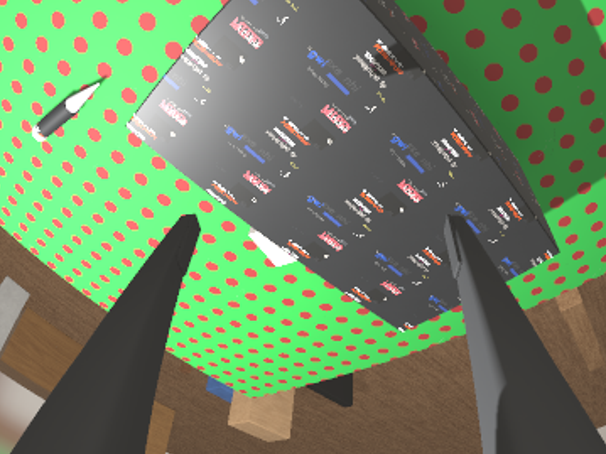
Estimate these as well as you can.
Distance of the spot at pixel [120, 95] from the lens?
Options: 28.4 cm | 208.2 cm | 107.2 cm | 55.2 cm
28.4 cm
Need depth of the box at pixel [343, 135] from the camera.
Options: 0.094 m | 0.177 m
0.177 m
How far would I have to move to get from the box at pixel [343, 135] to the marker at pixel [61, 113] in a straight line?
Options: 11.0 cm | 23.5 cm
23.5 cm
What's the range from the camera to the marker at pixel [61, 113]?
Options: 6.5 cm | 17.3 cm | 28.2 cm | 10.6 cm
28.2 cm
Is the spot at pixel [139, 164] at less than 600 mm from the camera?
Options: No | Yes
Yes
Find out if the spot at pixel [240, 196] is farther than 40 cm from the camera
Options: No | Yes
No
